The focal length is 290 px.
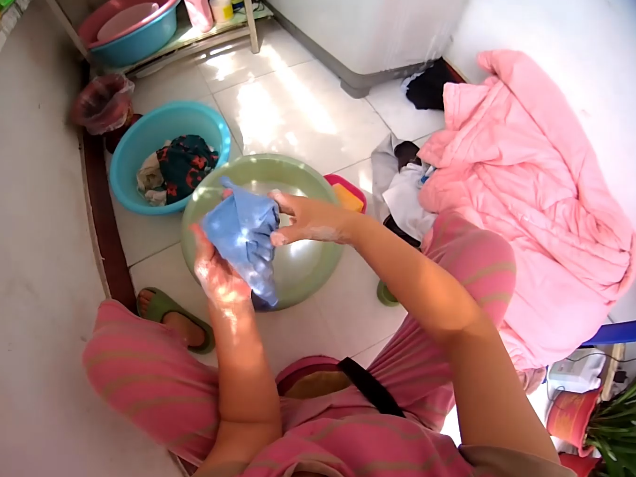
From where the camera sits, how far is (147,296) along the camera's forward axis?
2.232ft

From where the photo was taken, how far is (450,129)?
0.734 meters

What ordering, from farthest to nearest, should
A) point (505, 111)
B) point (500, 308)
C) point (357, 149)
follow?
point (357, 149) → point (505, 111) → point (500, 308)

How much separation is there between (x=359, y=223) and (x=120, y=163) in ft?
2.371

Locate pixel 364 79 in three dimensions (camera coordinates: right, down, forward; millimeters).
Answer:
(177, -534, 870)

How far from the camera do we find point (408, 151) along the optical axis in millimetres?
864

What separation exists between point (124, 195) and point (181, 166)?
0.187 metres

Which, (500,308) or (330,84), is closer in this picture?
(500,308)

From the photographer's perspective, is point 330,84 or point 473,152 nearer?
point 473,152

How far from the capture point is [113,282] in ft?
2.031

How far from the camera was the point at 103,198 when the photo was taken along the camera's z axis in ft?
2.421

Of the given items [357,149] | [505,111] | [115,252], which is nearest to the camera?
[505,111]

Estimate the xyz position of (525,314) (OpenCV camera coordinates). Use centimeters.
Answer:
(52.1, 18.1, 55.9)

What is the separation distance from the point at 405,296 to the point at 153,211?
697 millimetres

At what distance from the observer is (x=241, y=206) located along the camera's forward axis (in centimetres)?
33.4

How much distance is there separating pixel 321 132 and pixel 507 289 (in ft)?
2.429

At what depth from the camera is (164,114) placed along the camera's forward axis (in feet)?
2.384

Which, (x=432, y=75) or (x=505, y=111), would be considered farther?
(x=432, y=75)

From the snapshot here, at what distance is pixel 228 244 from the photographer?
0.333 m

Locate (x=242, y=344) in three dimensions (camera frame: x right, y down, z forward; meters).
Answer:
(-0.097, 0.143, 0.358)

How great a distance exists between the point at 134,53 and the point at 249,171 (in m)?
0.670

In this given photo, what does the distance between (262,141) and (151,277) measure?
550 millimetres

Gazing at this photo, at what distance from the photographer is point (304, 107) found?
0.924 m
